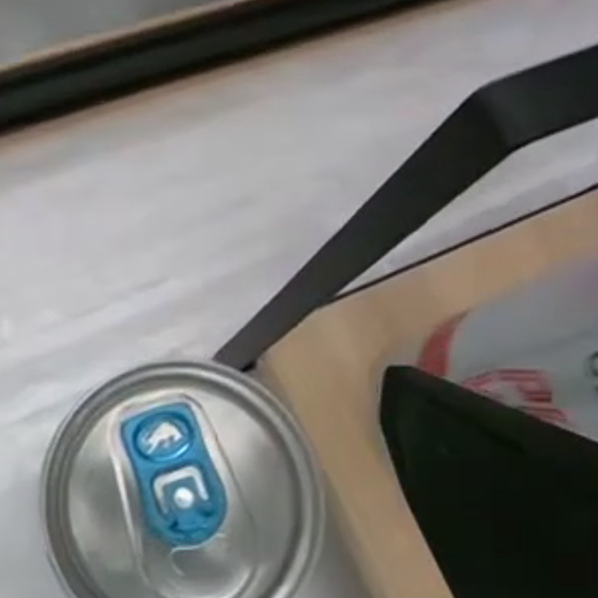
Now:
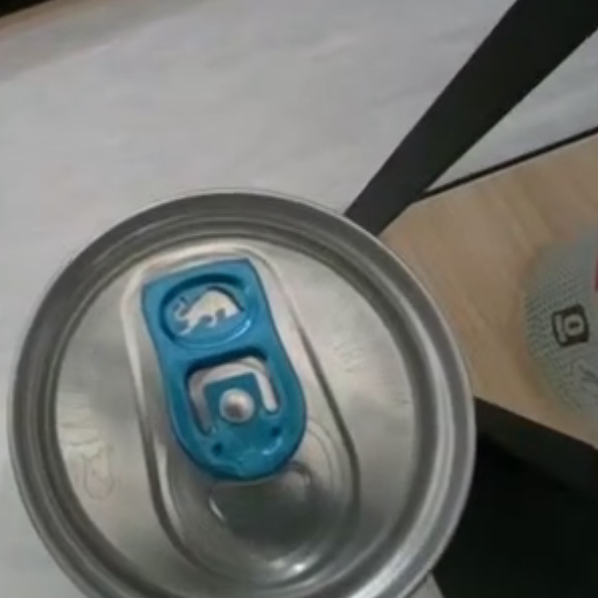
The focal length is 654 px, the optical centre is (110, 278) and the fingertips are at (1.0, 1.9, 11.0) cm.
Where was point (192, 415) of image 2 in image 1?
[156, 505]
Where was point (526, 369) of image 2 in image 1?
[376, 442]
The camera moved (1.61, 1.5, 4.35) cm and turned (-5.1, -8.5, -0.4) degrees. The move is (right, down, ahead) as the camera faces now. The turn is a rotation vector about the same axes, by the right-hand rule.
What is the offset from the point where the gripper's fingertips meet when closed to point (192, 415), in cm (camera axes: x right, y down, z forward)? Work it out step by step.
Match in image 1: (156, 505)
Lens distortion: small
Without the rotation = (156, 505) rotated by (5.1, 8.5, 0.4) degrees = (251, 446)
Shift in x = 251 - 192 = 59 px
Pixels from centre = 251 - 110 = 141 px
Depth = (focal length * move right - pixels from centre * move ahead) / shift = (654 * 1.61 - 141 * 4.35) / 59 = (1052.94 - 613.35) / 59 = 439.59 / 59 = 7.5 cm
Right of the camera = (x - centre x) * depth / focal length = (192 - 110) * 7.5 / 654 = 0.9 cm
Down from the camera = (y - centre y) * depth / focal length = (415 - 278) * 7.5 / 654 = 1.6 cm
From the fingertips = (right, down, depth) - fingertips = (0.9, 1.6, 7.5) - (1.0, 1.9, 11.0) = (-0.1, -0.3, -3.5) cm
If I closed now, would that point be between the fingertips? maybe
